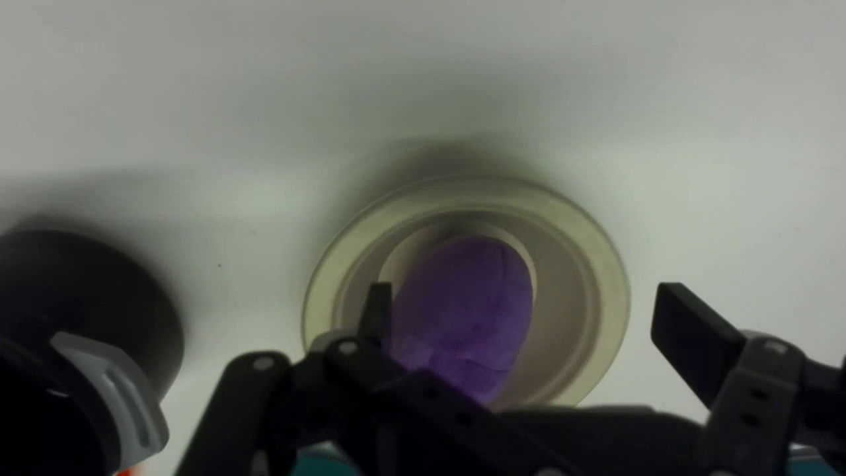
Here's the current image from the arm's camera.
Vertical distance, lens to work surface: 0.231 m
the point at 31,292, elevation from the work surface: 0.058 m
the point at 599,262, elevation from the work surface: 0.039 m
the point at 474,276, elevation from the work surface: 0.038 m
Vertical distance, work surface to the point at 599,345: 0.039 m
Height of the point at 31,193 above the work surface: 0.000 m
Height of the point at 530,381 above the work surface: 0.022 m
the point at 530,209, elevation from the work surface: 0.037 m
